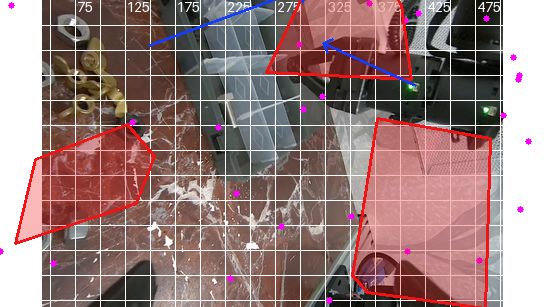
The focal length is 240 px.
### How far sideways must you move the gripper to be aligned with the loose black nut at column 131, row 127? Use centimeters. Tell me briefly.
About 15.6 centimetres to the left.

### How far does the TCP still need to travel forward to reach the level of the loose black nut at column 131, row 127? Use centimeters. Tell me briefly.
Roughly 17.7 centimetres.

